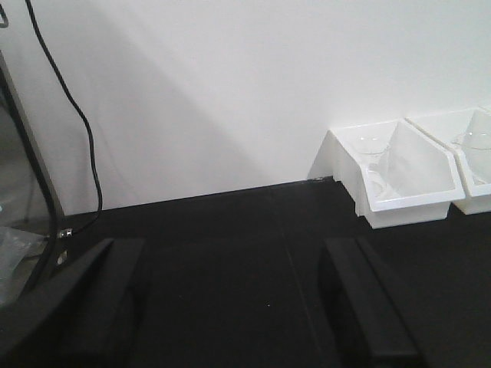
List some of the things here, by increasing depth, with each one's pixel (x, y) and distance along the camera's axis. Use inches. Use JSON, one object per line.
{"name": "white plastic bin", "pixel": [393, 174], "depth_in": 30.3}
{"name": "clear plastic cup", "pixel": [373, 151], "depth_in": 30.9}
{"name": "white plastic bin", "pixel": [466, 133], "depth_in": 31.3}

